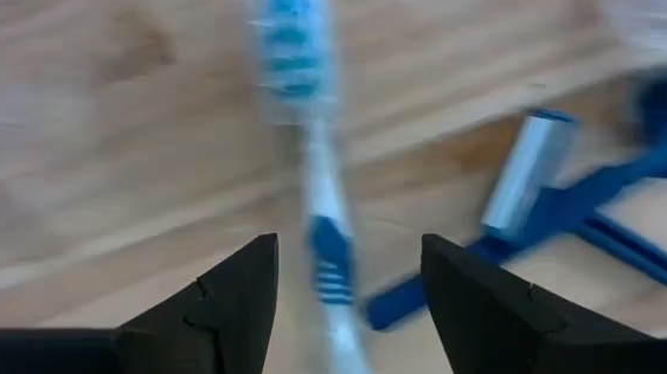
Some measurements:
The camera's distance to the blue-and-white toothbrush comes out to 87 millimeters.
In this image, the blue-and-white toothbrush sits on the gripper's left.
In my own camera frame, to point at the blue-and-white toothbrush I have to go up.
